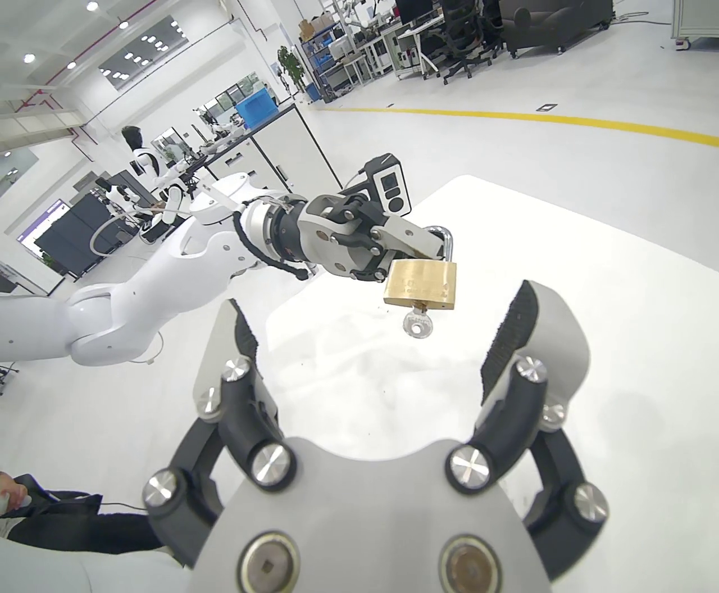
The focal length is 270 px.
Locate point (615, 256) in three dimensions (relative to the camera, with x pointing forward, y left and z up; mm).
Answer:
(344, -345, 37)

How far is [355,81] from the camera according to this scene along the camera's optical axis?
6026 mm

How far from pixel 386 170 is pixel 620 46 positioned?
13.052 ft

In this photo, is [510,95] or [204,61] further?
[204,61]

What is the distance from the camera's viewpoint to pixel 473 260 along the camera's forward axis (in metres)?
0.458

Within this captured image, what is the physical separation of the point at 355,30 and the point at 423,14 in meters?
1.640

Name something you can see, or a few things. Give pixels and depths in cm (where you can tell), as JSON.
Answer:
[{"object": "key", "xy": [418, 325]}, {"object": "shackle", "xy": [449, 238]}, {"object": "padlock", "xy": [421, 284], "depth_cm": 17.2}, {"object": "worktop", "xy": [561, 236], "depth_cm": 40.7}]

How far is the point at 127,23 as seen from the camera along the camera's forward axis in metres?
4.178

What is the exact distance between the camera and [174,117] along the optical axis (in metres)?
5.220

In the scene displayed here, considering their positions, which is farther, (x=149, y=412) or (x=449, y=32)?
(x=449, y=32)

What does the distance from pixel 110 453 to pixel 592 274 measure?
2.940 m

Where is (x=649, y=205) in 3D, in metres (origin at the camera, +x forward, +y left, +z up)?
(1.126, -1.320, 0.364)

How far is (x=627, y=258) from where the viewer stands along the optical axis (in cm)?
33.5

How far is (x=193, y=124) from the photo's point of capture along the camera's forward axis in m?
5.408

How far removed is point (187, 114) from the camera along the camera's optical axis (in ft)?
17.320

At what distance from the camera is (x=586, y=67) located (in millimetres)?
2329

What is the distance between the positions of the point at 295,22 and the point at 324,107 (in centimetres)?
166.0

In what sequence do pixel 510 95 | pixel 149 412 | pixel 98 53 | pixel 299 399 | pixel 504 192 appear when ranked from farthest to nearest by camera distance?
pixel 98 53, pixel 510 95, pixel 149 412, pixel 504 192, pixel 299 399
